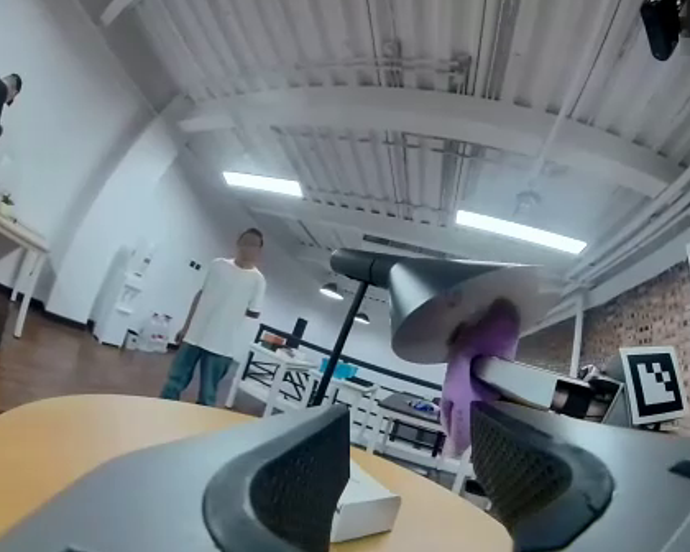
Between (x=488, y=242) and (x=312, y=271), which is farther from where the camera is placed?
(x=312, y=271)

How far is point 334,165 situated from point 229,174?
125.7 centimetres

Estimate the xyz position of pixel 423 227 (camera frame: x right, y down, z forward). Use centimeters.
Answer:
(102.7, -66.3, 318.3)

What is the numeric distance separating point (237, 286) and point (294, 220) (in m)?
3.277

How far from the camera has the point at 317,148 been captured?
8.992 feet

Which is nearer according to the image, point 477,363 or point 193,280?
point 477,363

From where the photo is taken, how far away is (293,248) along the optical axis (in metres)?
5.675

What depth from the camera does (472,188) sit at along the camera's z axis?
2.246 meters

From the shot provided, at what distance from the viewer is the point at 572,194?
161.7 cm

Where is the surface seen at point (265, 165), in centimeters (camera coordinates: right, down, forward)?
(-119.1, -156.9, 347.9)

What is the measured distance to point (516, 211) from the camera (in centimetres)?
181.9

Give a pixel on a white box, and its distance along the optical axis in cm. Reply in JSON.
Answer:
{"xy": [360, 503], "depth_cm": 33.1}

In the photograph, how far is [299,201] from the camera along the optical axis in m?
4.007

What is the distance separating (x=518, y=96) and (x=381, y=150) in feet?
4.575

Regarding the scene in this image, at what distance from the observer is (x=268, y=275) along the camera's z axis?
536.9 centimetres

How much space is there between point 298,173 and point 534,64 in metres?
2.971

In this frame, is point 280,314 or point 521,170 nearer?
point 521,170

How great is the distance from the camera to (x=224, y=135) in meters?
3.169
